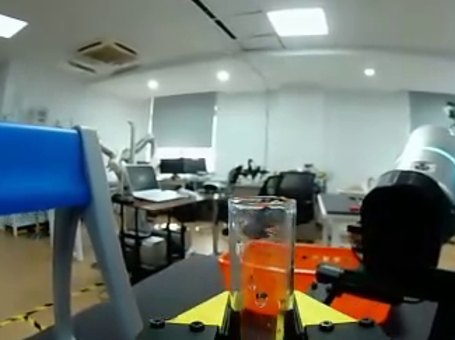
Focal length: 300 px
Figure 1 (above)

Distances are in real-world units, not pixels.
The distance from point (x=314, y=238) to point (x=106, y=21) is 12.3 ft.
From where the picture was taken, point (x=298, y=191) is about 10.9 ft away.
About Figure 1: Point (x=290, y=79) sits 15.7 ft from the camera.
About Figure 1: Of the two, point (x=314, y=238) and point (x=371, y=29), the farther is point (x=314, y=238).
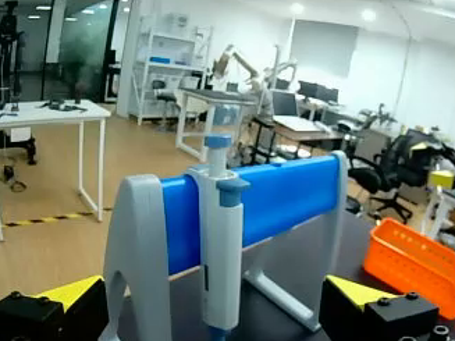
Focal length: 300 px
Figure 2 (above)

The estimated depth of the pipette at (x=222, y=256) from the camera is 0.6 ft.
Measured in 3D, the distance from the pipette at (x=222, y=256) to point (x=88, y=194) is 7.4 ft.
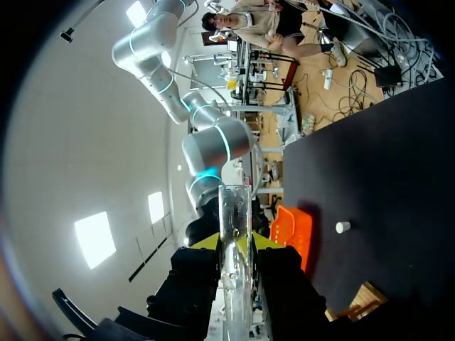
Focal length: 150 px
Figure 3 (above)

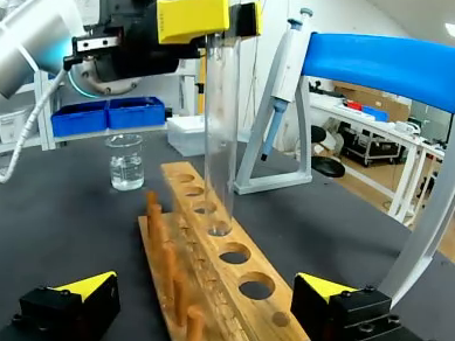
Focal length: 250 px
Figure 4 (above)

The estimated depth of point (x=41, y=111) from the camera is 4.5 ft.
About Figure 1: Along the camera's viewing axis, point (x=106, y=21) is 9.5 ft out.
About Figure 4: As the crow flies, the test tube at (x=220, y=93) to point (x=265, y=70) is 9.0 ft.
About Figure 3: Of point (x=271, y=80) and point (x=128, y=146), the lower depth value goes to point (x=128, y=146).
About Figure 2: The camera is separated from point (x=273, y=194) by 0.9 ft.
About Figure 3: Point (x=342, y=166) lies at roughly 0.8 ft from the camera.
